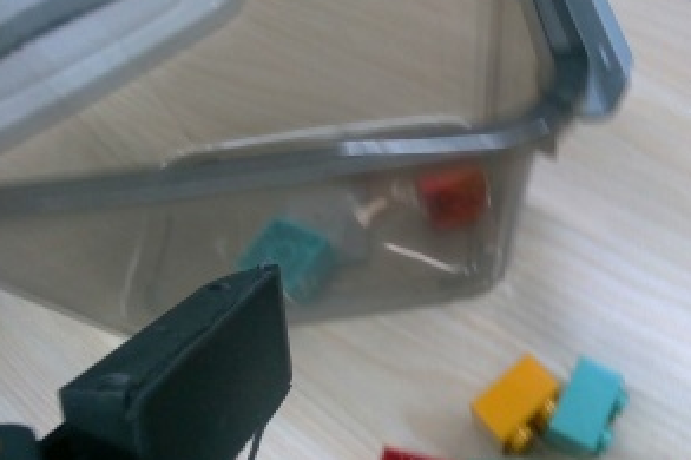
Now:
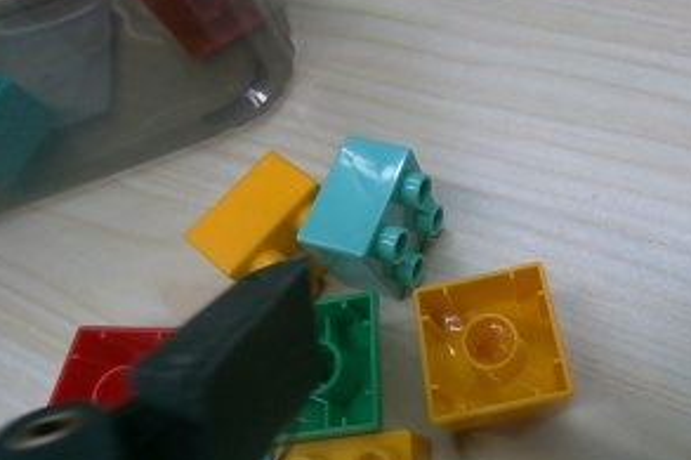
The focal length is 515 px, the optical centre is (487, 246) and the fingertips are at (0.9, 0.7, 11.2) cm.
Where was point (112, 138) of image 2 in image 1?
[373, 283]
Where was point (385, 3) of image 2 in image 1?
[574, 218]
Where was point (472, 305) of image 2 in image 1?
out of view
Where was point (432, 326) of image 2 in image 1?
out of view
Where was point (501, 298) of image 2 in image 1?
out of view
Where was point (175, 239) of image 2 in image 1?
[411, 373]
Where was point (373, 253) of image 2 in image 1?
[599, 444]
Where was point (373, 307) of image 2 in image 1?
out of view
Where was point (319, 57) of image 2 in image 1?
[523, 250]
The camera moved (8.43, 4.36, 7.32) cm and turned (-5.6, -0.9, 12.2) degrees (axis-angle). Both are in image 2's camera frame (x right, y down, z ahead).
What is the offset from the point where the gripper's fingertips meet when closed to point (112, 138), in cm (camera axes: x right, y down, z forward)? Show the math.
Match in image 1: (373, 283)
Lens distortion: small
Corrected for the turn = (373, 283) rotated by (5.6, 0.9, -12.2) degrees = (387, 255)
Disparity in x = 387 - 112 = 275 px
Pixels from centre = 387 - 487 = -100 px
Depth = (focal length * move right - pixels from centre * move ahead) / disparity = (515 * 8.43 - (-100) * 7.32) / 275 = (4341.45 - (-732)) / 275 = 5073.45 / 275 = 18.4 cm
Right of the camera: about -13.6 cm
Down from the camera: about -3.9 cm
From the fingertips = (right, down, depth) - fingertips = (-13.6, -3.9, 18.4) - (0.9, 0.7, 11.2) = (-14.5, -4.6, 7.2) cm
Between the fingers? no
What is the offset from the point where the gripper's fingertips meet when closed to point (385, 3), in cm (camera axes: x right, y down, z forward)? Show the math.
Match in image 1: (574, 218)
Lens distortion: small
Corrected for the turn = (574, 218) rotated by (5.6, 0.9, -12.2) degrees = (570, 148)
Disparity in x = 570 - 385 = 185 px
Pixels from centre = 570 - 487 = 83 px
Depth = (focal length * move right - pixels from centre * move ahead) / disparity = (515 * 8.43 - 83 * 7.32) / 185 = (4341.45 - 607.56) / 185 = 3733.89 / 185 = 20.2 cm
Right of the camera = (x - centre x) * depth / focal length = (385 - 487) * 20.2 / 515 = -4.0 cm
Down from the camera = (y - centre y) * depth / focal length = (3 - 246) * 20.2 / 515 = -9.5 cm
From the fingertips = (right, down, depth) - fingertips = (-4.0, -9.5, 20.2) - (0.9, 0.7, 11.2) = (-4.9, -10.2, 9.0) cm
Between the fingers? no
